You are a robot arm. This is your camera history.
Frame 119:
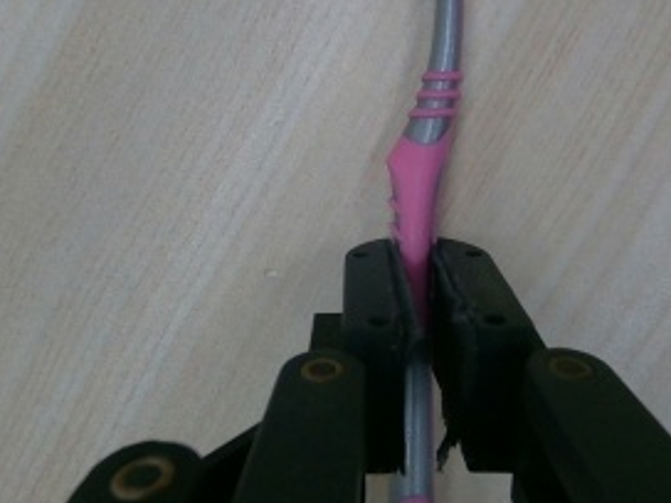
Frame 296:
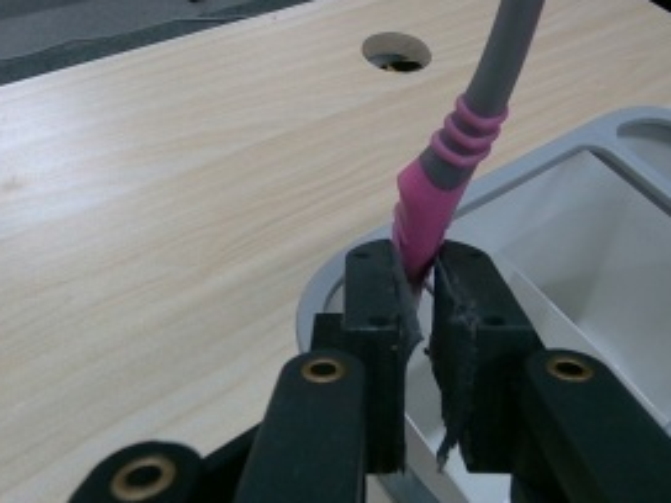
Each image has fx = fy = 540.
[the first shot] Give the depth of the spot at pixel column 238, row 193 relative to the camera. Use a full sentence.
Seen from the camera, the spot at pixel column 238, row 193 lies at a depth of 0.114 m.

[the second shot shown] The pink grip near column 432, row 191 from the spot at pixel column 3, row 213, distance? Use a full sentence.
The actual distance between the pink grip near column 432, row 191 and the spot at pixel column 3, row 213 is close to 0.258 m.

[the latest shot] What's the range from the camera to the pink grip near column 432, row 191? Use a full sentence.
Relative to the camera, the pink grip near column 432, row 191 sits at a depth of 0.089 m.

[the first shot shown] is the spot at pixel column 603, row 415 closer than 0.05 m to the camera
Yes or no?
no

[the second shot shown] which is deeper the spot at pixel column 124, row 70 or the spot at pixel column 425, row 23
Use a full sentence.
Of the pair the spot at pixel column 124, row 70 and the spot at pixel column 425, row 23, the one farther out is the spot at pixel column 425, row 23.

